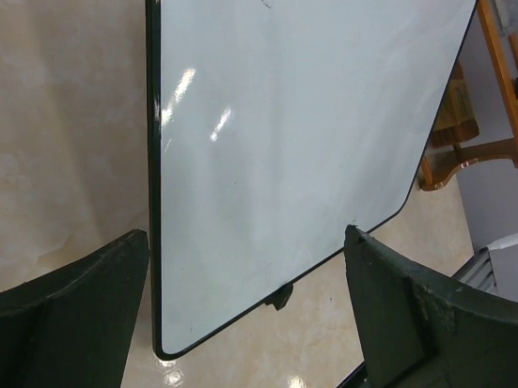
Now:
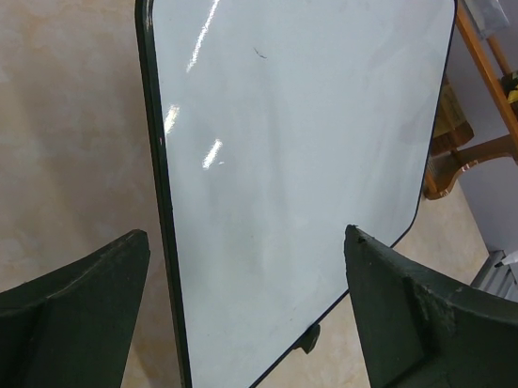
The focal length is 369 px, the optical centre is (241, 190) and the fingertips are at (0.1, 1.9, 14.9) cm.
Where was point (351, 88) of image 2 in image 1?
[354, 59]
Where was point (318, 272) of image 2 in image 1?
[298, 238]
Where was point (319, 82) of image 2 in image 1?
[323, 45]
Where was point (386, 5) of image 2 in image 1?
out of view
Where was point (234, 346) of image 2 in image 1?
[207, 284]
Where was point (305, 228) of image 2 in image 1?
[291, 197]
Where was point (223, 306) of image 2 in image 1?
[200, 246]
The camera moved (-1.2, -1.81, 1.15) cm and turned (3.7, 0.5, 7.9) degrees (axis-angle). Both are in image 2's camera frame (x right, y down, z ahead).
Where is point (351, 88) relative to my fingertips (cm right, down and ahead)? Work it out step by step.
Same point in image 1: (354, 59)
Lens distortion: small
With the camera's turn undone = (354, 59) rotated by (-3.7, -0.5, -7.9) degrees = (331, 72)
Shift in x = 331 − 351 = -20 px
Pixels from centre = 331 − 241 = 90 px
Depth = (focal length × move right − pixels from centre × move ahead) / shift = (369 × (-1.2) − 90 × 1.15) / (-20) = (-442.8 − 103.5) / (-20) = -546.3 / (-20) = 27.3 cm
Right of the camera = (x − centre x) × depth / focal length = (351 − 241) × 27.3 / 369 = 8.1 cm
Down from the camera = (y − centre y) × depth / focal length = (88 − 190) × 27.3 / 369 = -7.5 cm
From the fingertips = (right, down, depth) − fingertips = (8.1, -7.5, 27.3) − (0.1, 1.9, 14.9) = (8.0, -9.4, 12.4) cm
Would the fingertips close on that exact spot? no
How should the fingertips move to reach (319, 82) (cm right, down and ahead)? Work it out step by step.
Same point in image 1: (323, 45)
Lens distortion: small
With the camera's turn undone = (323, 45) rotated by (-3.7, -0.5, -7.9) degrees = (299, 63)
Shift in x = 299 − 319 = -20 px
Pixels from centre = 299 − 241 = 58 px
Depth = (focal length × move right − pixels from centre × move ahead) / shift = (369 × (-1.2) − 58 × 1.15) / (-20) = (-442.8 − 66.7) / (-20) = -509.5 / (-20) = 25.5 cm
Right of the camera = (x − centre x) × depth / focal length = (319 − 241) × 25.5 / 369 = 5.4 cm
Down from the camera = (y − centre y) × depth / focal length = (82 − 190) × 25.5 / 369 = -7.5 cm
From the fingertips = (right, down, depth) − fingertips = (5.4, -7.5, 25.5) − (0.1, 1.9, 14.9) = (5.3, -9.4, 10.6) cm
Would the fingertips close on that exact spot? no
